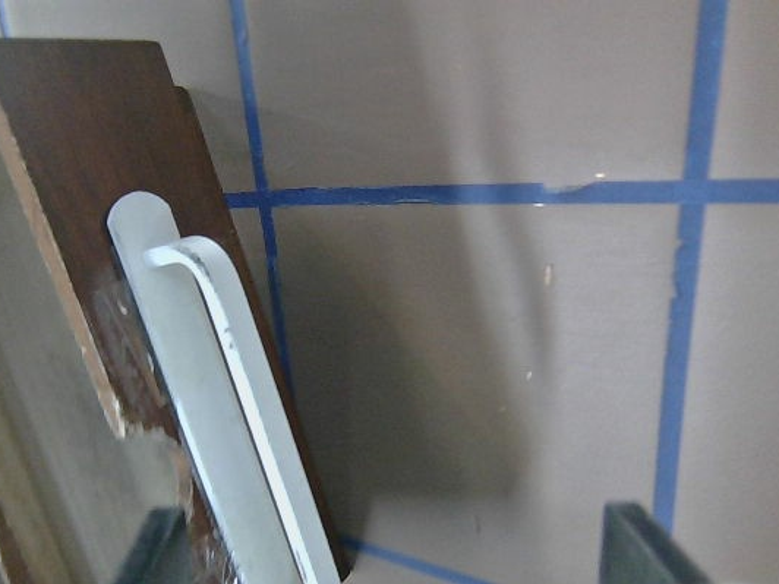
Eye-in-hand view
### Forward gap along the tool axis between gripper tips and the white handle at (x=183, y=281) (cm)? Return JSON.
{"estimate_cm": 10.0}

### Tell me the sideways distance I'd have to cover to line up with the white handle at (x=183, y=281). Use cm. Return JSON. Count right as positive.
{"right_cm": -7.2}

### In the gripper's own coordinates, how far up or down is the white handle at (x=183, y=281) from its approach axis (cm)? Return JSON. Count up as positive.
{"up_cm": 4.3}

